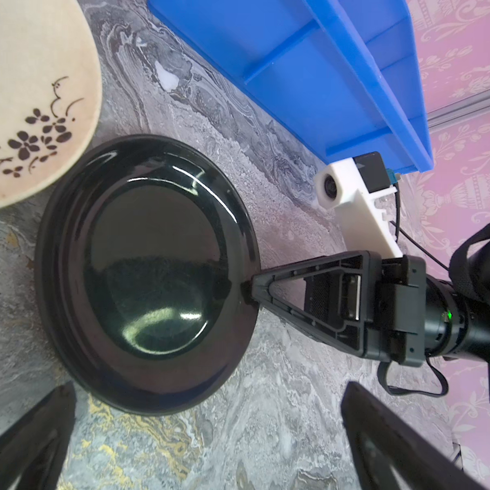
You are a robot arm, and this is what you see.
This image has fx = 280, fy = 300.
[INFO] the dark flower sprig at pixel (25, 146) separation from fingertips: 13.2 cm
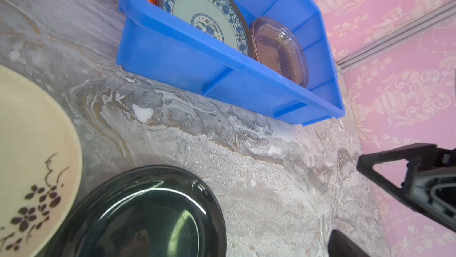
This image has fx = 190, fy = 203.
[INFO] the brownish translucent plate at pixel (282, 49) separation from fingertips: 38.9 cm
